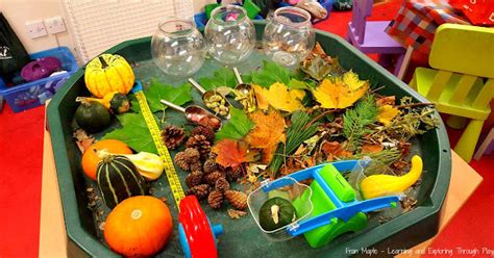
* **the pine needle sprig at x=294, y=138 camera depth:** 134.0 centimeters.
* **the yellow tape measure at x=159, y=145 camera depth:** 136.9 centimeters.
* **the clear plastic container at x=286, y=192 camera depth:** 119.1 centimeters.
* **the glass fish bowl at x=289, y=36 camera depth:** 164.4 centimeters.
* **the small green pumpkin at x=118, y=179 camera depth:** 118.9 centimeters.
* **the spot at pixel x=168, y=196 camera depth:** 126.0 centimeters.
